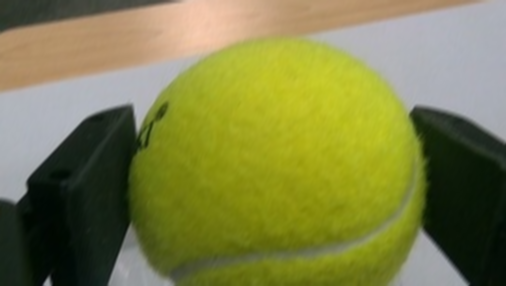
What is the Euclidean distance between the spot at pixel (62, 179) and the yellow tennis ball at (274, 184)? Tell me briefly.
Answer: roughly 4.1 cm
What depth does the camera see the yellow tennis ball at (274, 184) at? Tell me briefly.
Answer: Maybe 7.7 cm.
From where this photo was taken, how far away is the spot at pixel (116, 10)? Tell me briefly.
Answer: Roughly 145.1 cm.
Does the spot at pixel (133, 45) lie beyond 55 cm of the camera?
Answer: No.
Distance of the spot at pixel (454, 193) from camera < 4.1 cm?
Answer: No.
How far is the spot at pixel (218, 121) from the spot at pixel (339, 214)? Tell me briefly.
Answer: The distance is about 3.0 cm.
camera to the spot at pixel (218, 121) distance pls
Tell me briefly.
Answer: Somewhere near 8.3 cm.
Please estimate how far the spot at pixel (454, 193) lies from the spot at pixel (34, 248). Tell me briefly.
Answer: My estimate is 8.9 cm.
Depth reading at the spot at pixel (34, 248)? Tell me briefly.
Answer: It's roughly 7.3 cm from the lens.
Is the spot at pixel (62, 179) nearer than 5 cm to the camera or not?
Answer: No.
